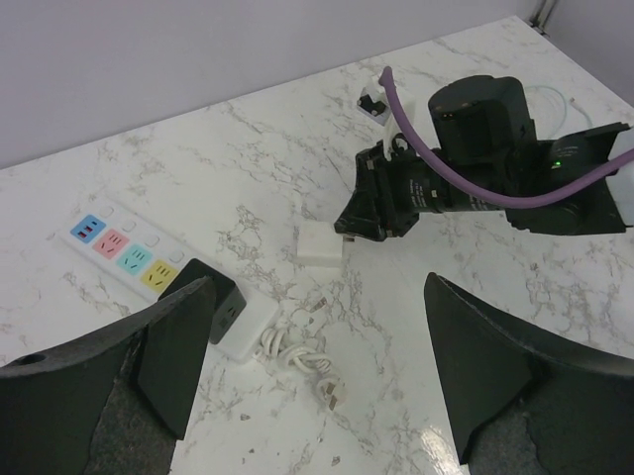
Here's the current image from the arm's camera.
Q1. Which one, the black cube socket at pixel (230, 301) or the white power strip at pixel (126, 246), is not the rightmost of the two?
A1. the white power strip

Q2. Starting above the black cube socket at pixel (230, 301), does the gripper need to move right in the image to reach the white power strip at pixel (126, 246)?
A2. no

